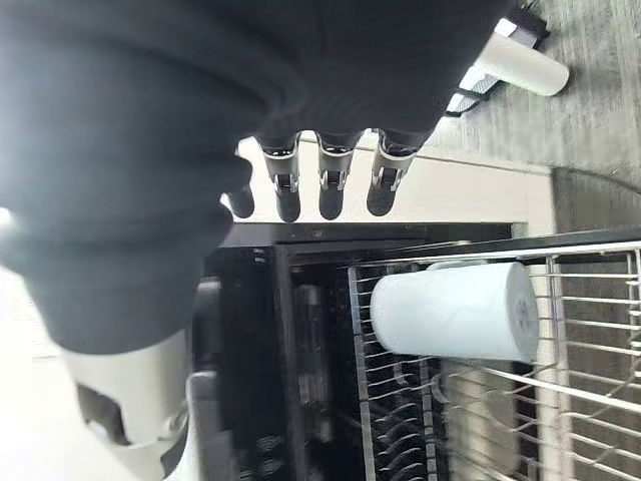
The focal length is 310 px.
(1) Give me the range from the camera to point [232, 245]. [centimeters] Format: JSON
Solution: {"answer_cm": 27.7}
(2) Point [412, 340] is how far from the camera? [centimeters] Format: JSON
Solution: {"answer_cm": 30.5}
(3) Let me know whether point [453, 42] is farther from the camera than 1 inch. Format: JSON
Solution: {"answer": true}
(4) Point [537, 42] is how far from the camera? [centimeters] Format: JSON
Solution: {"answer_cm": 59.5}
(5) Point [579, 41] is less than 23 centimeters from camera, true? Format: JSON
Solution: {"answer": false}
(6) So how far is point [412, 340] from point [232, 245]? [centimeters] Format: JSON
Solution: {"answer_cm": 19.3}
